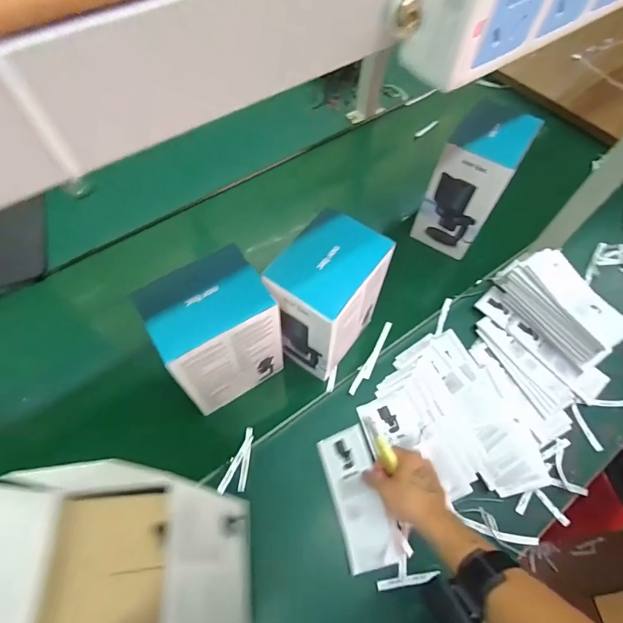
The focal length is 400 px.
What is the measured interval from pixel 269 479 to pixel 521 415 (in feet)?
1.35

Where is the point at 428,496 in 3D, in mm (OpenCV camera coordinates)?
(139, 220, 470)

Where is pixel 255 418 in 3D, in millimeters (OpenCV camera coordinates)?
(-111, 212, 786)

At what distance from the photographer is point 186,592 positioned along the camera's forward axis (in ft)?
1.12

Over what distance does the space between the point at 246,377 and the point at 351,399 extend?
178 millimetres

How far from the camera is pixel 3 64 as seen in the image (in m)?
0.10

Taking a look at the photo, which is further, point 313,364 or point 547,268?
point 547,268

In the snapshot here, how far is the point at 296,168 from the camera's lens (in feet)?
3.96

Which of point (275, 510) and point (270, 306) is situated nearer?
point (270, 306)

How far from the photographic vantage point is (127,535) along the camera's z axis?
36.8 cm

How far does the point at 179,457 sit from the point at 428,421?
0.45 metres

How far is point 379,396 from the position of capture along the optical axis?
2.168 ft

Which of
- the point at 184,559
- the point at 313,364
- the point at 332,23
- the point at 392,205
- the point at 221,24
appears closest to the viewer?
the point at 221,24

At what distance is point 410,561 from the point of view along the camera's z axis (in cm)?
55.7

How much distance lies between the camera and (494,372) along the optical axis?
2.206 ft

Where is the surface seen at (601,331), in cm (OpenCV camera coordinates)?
(47.2, 3.2, 64.2)

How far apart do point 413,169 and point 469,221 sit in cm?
67.0

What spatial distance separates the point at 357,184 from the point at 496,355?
0.80 metres

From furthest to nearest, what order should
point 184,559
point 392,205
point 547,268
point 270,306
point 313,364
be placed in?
point 392,205, point 547,268, point 313,364, point 270,306, point 184,559

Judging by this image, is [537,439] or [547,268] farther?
[547,268]

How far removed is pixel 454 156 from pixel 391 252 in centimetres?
23.8

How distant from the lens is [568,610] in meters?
0.34

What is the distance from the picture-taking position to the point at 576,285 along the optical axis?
26.85 inches
